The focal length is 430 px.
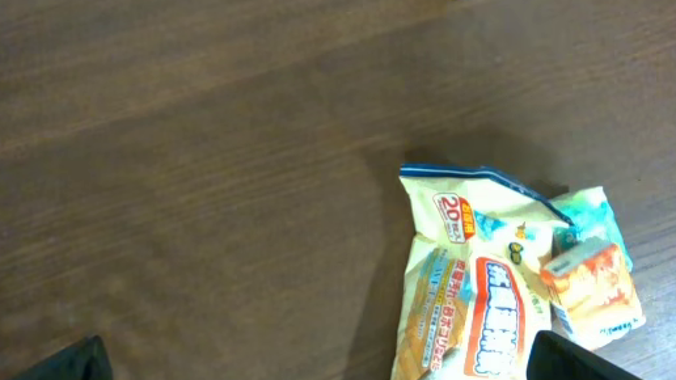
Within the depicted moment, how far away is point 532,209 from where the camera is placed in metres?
0.327

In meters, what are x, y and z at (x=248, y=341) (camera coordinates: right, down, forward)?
(-0.071, 0.120, 0.329)

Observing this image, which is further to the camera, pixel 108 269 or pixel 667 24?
pixel 667 24

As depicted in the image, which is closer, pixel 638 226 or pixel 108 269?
pixel 108 269

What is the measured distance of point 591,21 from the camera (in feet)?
1.314

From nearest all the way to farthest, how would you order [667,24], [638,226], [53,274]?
[53,274]
[638,226]
[667,24]

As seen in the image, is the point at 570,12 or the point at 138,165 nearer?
the point at 138,165

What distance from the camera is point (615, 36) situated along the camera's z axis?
1.316 ft

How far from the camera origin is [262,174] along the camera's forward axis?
13.77 inches

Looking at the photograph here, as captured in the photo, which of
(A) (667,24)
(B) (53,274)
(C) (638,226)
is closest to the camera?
(B) (53,274)

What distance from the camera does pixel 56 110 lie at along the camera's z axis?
340mm

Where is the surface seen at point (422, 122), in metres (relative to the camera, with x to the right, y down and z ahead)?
(0.072, -0.057, 0.370)

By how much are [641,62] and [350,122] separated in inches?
10.86

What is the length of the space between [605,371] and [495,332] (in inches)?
9.34

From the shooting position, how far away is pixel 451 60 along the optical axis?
1.249 feet

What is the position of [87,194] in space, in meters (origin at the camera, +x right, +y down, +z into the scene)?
(-0.202, 0.004, 0.333)

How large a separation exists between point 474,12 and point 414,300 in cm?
25.9

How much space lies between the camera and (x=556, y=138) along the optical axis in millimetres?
381

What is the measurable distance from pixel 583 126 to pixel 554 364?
36.1cm

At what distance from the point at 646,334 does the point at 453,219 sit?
0.677 ft

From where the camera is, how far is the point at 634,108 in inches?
15.47

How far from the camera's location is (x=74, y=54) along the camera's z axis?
34.7cm

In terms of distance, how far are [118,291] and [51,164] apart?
4.59 inches
